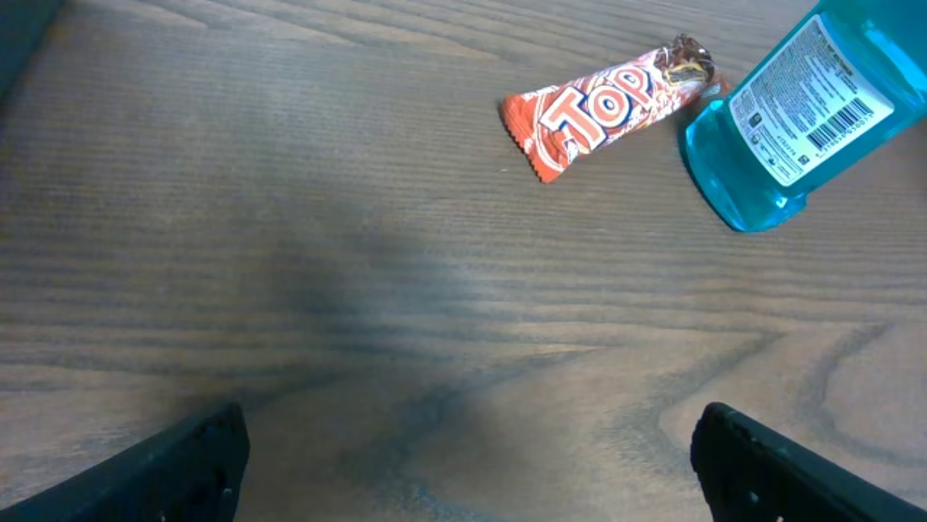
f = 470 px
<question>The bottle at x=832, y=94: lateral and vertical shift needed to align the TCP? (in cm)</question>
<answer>Right: 16.3 centimetres / up: 4.8 centimetres.</answer>
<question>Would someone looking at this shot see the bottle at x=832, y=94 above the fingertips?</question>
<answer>Yes.</answer>
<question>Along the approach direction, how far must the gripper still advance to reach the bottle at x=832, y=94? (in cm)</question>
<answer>About 14.8 centimetres.</answer>
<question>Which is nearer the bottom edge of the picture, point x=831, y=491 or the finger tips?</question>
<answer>Point x=831, y=491.</answer>
